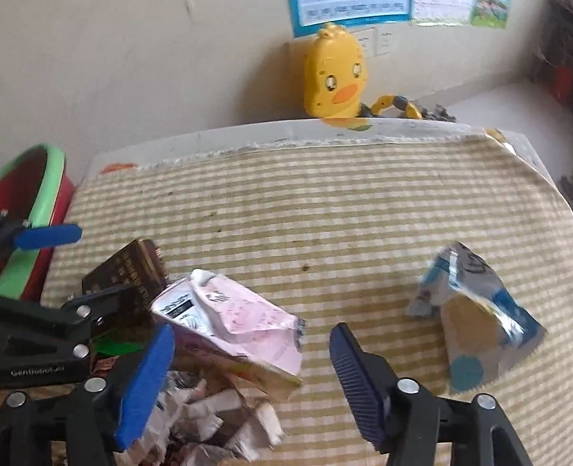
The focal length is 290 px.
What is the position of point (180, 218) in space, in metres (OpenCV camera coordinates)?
(-0.083, -0.012, 0.218)

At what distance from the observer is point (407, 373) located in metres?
0.151

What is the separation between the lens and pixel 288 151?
0.810 feet

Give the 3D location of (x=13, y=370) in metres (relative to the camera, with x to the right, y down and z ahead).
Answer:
(-0.108, 0.054, 0.067)

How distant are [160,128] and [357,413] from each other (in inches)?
22.82

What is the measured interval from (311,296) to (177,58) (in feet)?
1.560

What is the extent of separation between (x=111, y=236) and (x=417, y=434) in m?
0.245

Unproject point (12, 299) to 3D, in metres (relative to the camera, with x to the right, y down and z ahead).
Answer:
(-0.129, 0.029, 0.089)

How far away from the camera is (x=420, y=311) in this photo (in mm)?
162

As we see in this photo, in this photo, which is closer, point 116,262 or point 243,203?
point 116,262

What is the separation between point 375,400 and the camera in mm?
68

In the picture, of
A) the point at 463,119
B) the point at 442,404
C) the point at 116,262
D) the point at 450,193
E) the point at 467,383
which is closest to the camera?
the point at 442,404

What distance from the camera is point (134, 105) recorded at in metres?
0.447

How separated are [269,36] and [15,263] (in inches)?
22.07

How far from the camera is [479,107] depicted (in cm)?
100.2

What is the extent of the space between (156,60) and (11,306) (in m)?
0.475

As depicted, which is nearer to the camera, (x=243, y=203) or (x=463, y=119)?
(x=243, y=203)

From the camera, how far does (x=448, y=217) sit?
0.204 m

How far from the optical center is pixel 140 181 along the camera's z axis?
0.799 ft

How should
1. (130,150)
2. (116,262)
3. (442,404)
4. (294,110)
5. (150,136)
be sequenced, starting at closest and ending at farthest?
(442,404) < (116,262) < (130,150) < (150,136) < (294,110)

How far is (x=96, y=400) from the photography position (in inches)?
2.21

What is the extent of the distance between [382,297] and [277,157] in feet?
0.466
